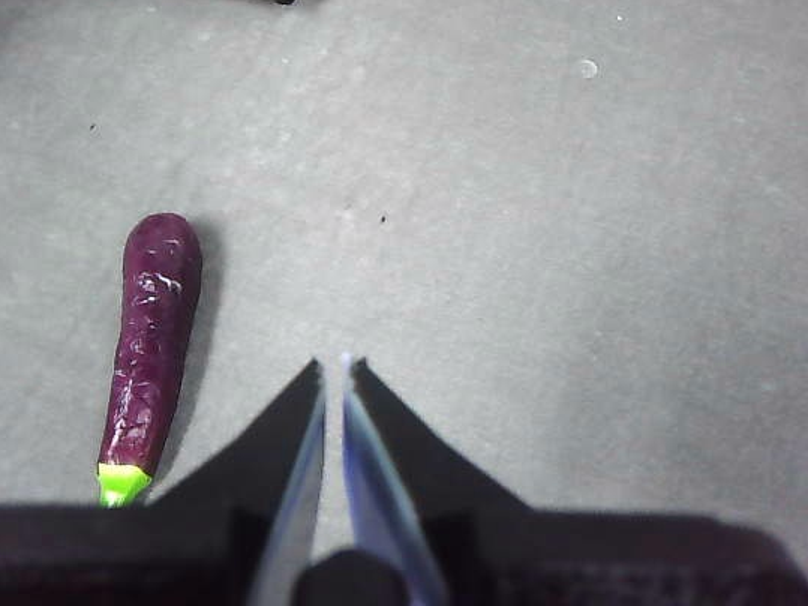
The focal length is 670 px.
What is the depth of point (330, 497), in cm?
34.7
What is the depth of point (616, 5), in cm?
48.3
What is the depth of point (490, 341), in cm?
37.7
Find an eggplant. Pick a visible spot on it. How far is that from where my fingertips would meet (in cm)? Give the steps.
Where the fingertips would meet: at (341, 374), depth ~ 13.4 cm
Eggplant: at (161, 254), depth ~ 37.1 cm
Forward = object depth - fingertip depth = 37.1 - 13.4 = 23.7 cm
Right of the fingertips ~ -9.9 cm
Down from the fingertips ~ -2.0 cm
Distance = sqrt(forward**2 + right**2 + down**2) = sqrt(23.7**2 + (-9.9)**2 + (-2.0)**2) = 25.8 cm
